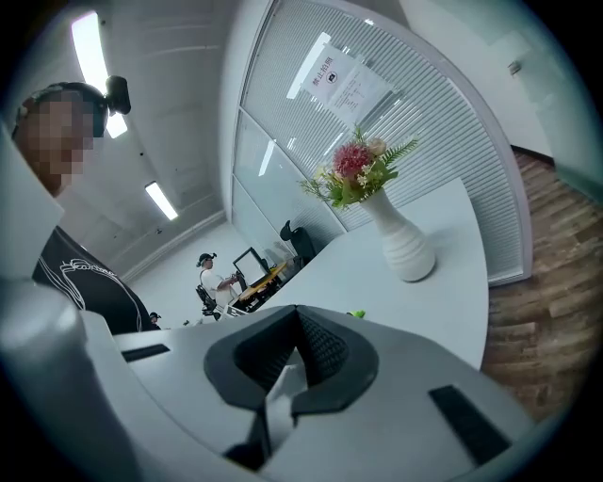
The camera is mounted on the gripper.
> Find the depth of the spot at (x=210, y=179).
Approximately 329 cm
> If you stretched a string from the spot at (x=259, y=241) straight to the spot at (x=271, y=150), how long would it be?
Approximately 212 cm
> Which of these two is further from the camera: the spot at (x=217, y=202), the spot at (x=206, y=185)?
The spot at (x=217, y=202)
